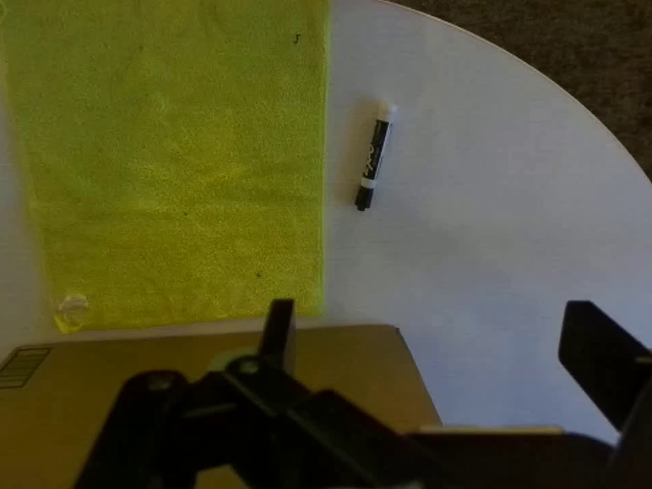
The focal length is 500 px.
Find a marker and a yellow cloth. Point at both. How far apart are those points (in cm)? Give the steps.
Marker: pixel (386, 109), depth ≈ 53.8 cm
Yellow cloth: pixel (166, 90), depth ≈ 51.0 cm
Offset in the image plane ≈ 22.8 cm
Depth offset = 53.8 - 51.0 = 2.8 cm
Distance = √(offset in the image plane² + depth offset²) = √(22.8² + 2.8²) = 23.0 cm
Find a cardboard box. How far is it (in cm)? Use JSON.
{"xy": [15, 440], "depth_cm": 45.1}
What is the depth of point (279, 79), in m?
0.516
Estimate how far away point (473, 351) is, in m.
0.662
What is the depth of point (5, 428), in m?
0.465
